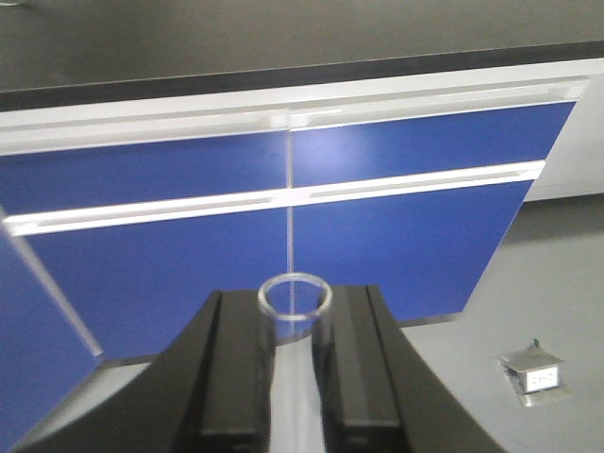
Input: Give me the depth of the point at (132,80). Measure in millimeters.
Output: 482 mm
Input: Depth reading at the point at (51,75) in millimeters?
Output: 487 mm
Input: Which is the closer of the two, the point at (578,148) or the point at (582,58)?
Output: The point at (582,58)
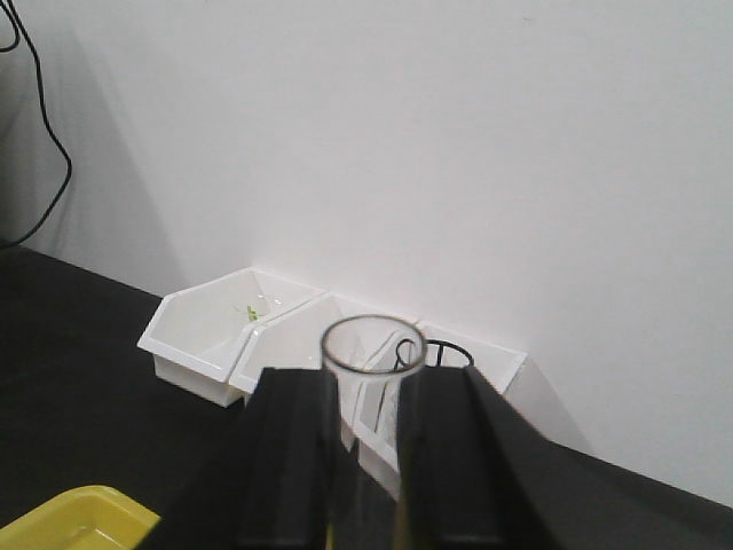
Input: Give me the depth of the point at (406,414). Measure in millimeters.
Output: 99 mm
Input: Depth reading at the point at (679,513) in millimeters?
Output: 674 mm
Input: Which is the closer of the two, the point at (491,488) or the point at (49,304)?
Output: The point at (491,488)
